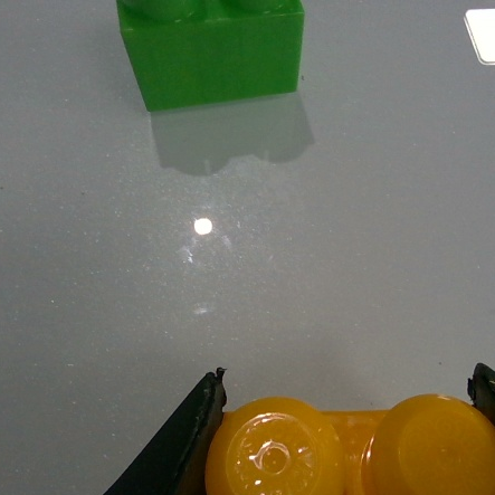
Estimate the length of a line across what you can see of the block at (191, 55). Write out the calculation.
Actual size ≈ 6.2 cm
Opposite edges: (129, 55), (300, 55)
Size in the image = 300 - 129 = 171 px
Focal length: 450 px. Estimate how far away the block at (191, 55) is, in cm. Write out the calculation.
Depth = focal length · actual size / size in the image = 450 · 6.2 / 171 = 16.3 cm
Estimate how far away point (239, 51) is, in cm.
16.2
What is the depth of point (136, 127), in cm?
18.0
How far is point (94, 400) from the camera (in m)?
0.139
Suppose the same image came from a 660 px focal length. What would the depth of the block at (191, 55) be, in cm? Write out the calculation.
Depth = focal length · actual size / size in the image = 660 · 6.2 / 171 = 23.9 cm
